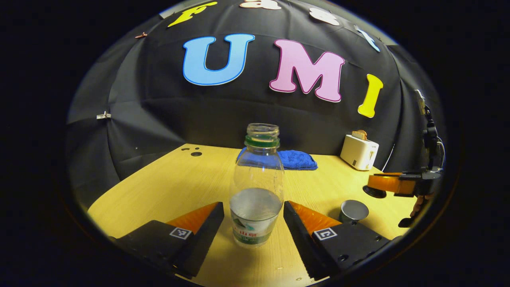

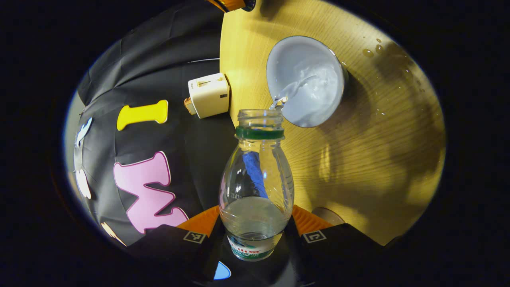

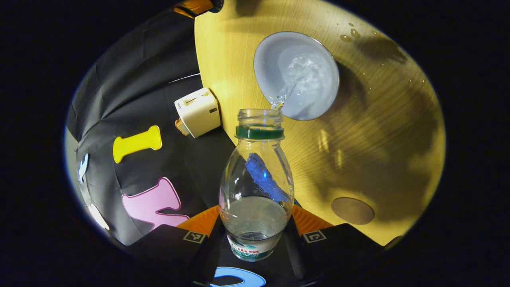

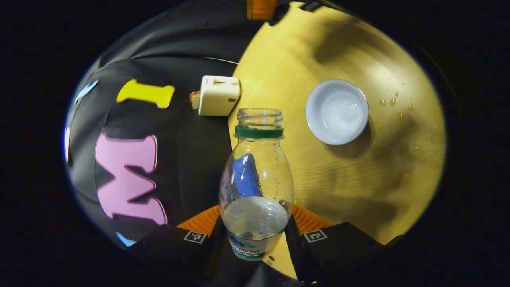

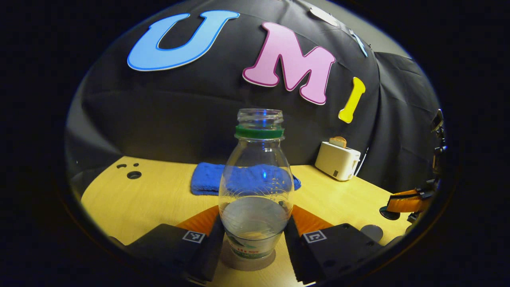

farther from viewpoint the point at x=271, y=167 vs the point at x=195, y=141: the point at x=195, y=141
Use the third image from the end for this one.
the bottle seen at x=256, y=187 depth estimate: 80 millimeters
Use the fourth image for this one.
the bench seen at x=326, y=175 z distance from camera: 186 millimeters
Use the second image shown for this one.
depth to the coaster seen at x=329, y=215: 151 millimeters
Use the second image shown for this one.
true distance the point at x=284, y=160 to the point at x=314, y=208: 197 millimeters
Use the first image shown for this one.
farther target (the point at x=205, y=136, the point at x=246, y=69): the point at x=205, y=136
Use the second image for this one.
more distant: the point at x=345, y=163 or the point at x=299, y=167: the point at x=299, y=167
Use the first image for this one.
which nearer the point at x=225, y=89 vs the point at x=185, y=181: the point at x=185, y=181
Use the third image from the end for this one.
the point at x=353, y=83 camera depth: 81 millimeters
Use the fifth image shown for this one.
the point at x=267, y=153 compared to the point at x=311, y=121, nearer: the point at x=267, y=153
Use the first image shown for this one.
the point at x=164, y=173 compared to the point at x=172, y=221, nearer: the point at x=172, y=221
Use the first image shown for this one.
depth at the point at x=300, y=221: 99 millimeters
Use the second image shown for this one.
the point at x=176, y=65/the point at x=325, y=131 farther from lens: the point at x=176, y=65
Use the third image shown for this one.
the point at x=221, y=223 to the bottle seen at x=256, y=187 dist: 52 millimeters
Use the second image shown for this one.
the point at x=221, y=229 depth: 81 millimeters
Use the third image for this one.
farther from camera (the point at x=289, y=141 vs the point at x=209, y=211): the point at x=289, y=141
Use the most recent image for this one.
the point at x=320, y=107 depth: 458 millimeters
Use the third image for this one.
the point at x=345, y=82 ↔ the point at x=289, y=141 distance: 165 millimeters
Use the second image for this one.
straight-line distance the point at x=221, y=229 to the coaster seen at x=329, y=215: 171 millimeters
